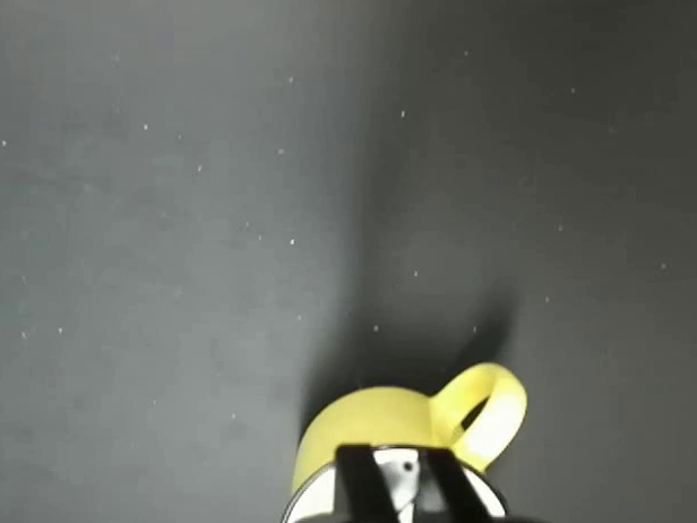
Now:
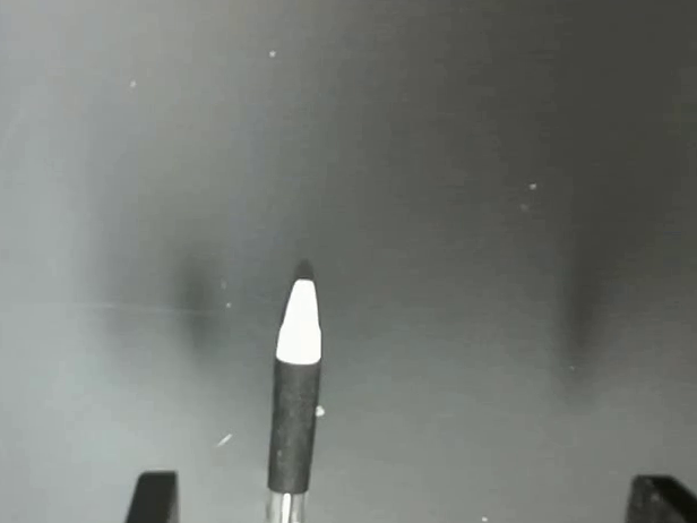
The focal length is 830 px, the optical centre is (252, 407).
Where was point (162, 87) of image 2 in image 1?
out of view
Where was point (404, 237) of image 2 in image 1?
out of view
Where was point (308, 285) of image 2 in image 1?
out of view
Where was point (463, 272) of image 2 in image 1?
out of view
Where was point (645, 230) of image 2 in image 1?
out of view
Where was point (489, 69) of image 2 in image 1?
out of view
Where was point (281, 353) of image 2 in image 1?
out of view
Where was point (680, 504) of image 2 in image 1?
on the gripper
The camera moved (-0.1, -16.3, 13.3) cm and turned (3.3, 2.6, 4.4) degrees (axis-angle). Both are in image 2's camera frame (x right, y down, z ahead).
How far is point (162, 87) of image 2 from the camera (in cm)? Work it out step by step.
In image 1: out of view, so can't triangulate
Estimated depth ≈ 19.2 cm
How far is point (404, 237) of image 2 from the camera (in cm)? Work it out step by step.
In image 1: out of view, so can't triangulate
Estimated depth ≈ 20.2 cm
